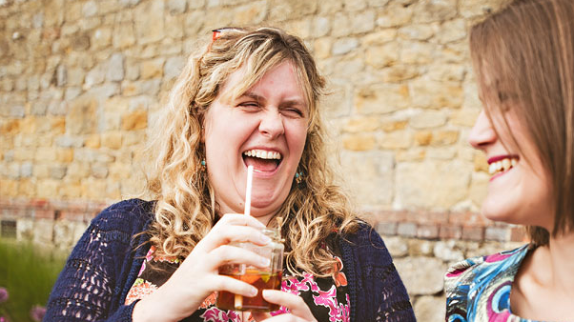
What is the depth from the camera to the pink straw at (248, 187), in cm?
143.6
